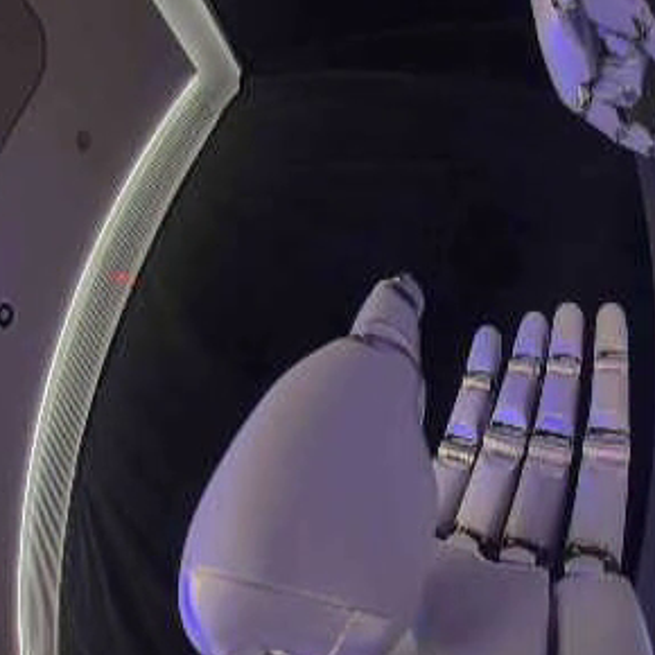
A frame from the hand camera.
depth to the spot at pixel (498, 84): 89.1 centimeters.
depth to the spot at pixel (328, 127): 105.7 centimeters.
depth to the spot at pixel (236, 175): 111.9 centimeters.
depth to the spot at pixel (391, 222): 78.8 centimeters.
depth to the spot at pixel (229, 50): 138.8 centimeters.
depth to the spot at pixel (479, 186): 74.3 centimeters.
